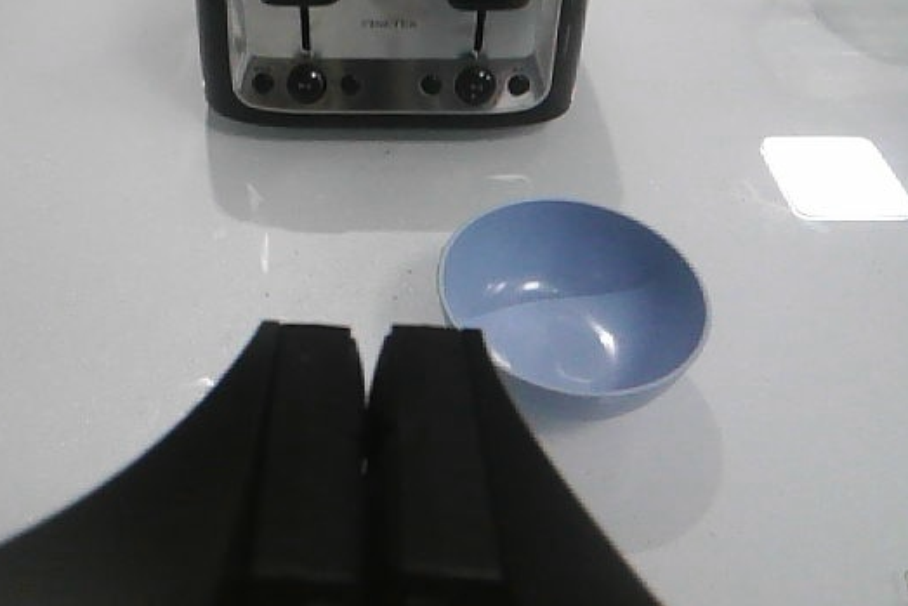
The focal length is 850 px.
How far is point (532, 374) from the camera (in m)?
0.453
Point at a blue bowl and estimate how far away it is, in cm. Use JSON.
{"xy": [587, 306], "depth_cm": 48.2}
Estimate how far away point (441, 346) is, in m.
0.110
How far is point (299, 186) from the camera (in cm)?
57.1
